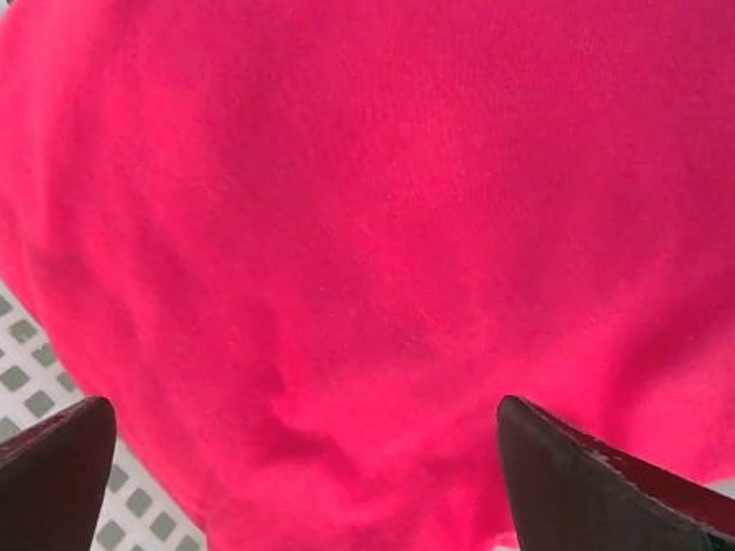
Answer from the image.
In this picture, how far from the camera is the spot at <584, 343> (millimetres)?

160 mm.

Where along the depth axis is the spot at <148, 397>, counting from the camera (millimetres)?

177 mm.

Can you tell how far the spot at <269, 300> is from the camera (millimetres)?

167 mm.

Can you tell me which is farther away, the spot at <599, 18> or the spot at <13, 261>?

The spot at <13, 261>.

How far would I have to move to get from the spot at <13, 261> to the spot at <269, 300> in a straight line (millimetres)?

75 mm.

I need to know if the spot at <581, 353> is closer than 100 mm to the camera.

No.

